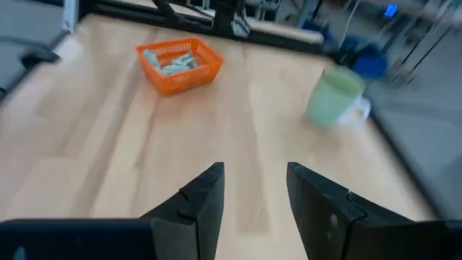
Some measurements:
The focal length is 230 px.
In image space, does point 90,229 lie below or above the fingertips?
Point 90,229 appears below the fingertips in the shot.
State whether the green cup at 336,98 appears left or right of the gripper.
Right for the green cup at 336,98.
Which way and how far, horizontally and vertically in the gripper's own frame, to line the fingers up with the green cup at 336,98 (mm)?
The gripper should go 180mm to the right and 39mm down.
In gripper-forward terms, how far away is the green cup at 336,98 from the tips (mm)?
Looks like 330mm.
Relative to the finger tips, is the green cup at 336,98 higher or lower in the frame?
The green cup at 336,98 is higher in the frame.
